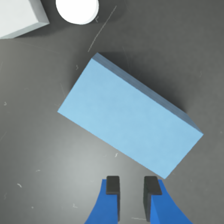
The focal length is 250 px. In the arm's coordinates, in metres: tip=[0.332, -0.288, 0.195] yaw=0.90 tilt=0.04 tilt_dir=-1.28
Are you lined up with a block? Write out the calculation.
Block: pixel (130, 116)
Spot straight below the gripper: (125, 117)
Error right in the picture ≈ 0.005 m
Error up in the picture ≈ 0.000 m
Picture right, in the arm's axes = (cos(yaw), sin(yaw)) = (cos(0.90), sin(0.90)) = (0.622, 0.783)
Picture up, in the arm's axes = (-sin(yaw), cos(yaw)) = (-0.783, 0.622)
Move = error right × picture right + error up × picture up = 0.005 × (0.622, 0.783) + 0.000 × (-0.783, 0.622) = (0.003, 0.004) m
Goal = tip + move = (0.332, -0.288) + (0.003, 0.004) = (0.335, -0.284) m
Distance to move = √(0.003² + 0.004²) = 0.005 m
Lined up (within 0.02 m)? 0.005 < 0.02, so yes
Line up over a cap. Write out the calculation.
Cap: pixel (77, 6)
Spot straight below the gripper: (125, 117)
Error right in the picture ≈ -0.046 m
Error up in the picture ≈ 0.098 m
Picture right, in the arm's axes = (cos(yaw), sin(yaw)) = (cos(0.90), sin(0.90)) = (0.622, 0.783)
Picture up, in the arm's axes = (-sin(yaw), cos(yaw)) = (-0.783, 0.622)
Move = error right × picture right + error up × picture up = -0.046 × (0.622, 0.783) + 0.098 × (-0.783, 0.622) = (-0.105, 0.025) m
Goal = tip + move = (0.332, -0.288) + (-0.105, 0.025) = (0.227, -0.263) m
Distance to move = √((-0.105)² + 0.025²) = 0.108 m
Lined up to begin with (within 0.02 m)? 0.108 ≥ 0.02, so no
